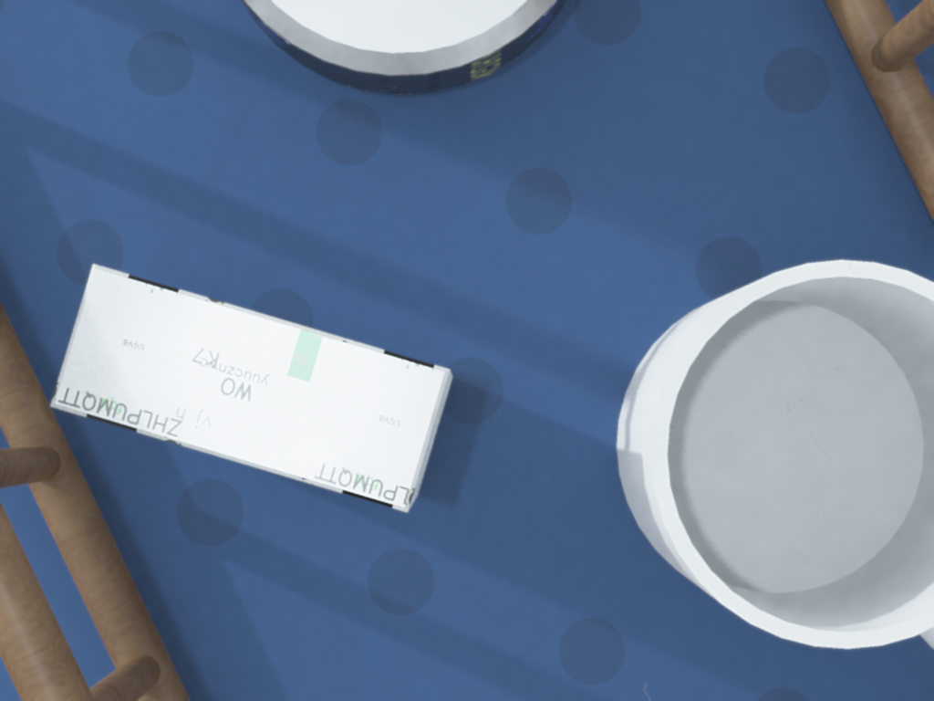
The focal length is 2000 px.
Operator: Find the distance between the box at (x=252, y=388) and the camera.
A: 7.1 cm
B: 12.4 cm
C: 37.5 cm
D: 21.6 cm
Robot: C
Operator: Give the depth of point (x=827, y=497) relative to the camera.
A: 45.0 cm
B: 101.9 cm
C: 153.4 cm
D: 67.8 cm
Robot: A
Operator: How far is point (x=895, y=634) from the box at (x=252, y=388)?
A: 23.2 cm
B: 7.0 cm
C: 12.8 cm
D: 3.9 cm
Robot: C
Operator: What is the distance between the camera and point (x=399, y=614)?
A: 78.0 cm
B: 45.4 cm
Robot: B
Operator: If you measured from the camera, would point (x=590, y=214) or point (x=895, y=634) be closer?
A: point (x=895, y=634)
B: point (x=590, y=214)
Robot: A
Operator: Depth to point (x=770, y=284), please.
A: 37.2 cm
B: 57.7 cm
C: 23.9 cm
Robot: A
